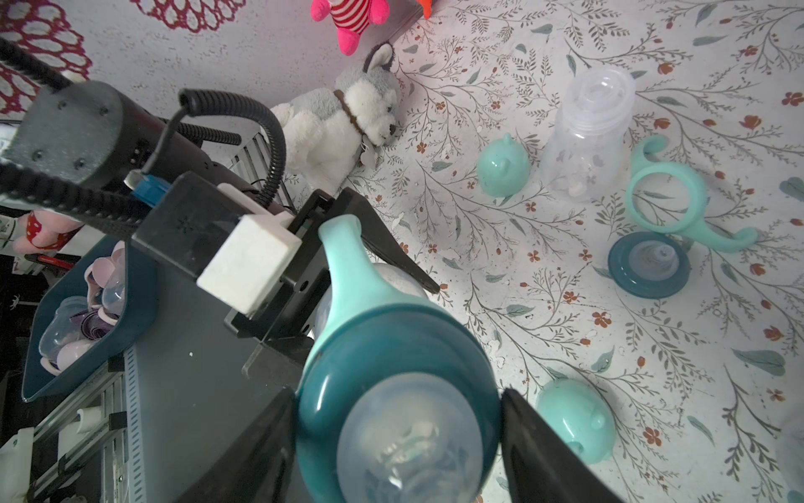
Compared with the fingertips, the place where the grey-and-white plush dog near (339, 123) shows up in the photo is higher.
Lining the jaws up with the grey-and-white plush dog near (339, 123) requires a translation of 0.095 m to the left and 0.053 m up.
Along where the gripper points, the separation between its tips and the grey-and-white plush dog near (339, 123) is 0.402 m.
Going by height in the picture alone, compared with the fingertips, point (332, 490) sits lower.
